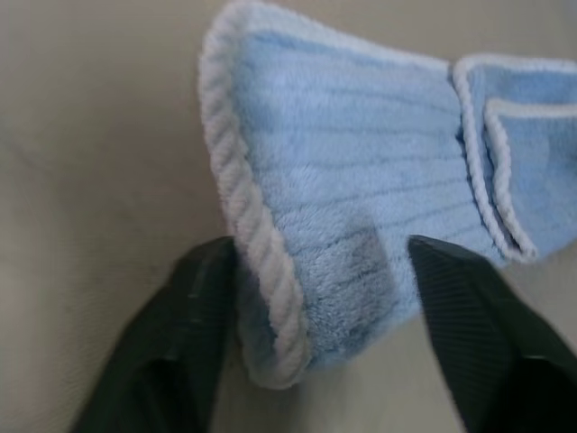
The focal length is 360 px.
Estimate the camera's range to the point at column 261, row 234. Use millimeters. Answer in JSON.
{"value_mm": 91}

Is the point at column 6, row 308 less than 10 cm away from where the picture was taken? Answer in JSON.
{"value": true}

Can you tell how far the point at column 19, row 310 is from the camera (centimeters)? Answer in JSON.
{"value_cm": 7.3}

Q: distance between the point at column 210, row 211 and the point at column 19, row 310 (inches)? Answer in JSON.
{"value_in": 1.8}

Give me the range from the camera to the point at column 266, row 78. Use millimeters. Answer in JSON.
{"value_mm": 109}

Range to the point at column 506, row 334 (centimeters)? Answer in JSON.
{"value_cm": 6.2}

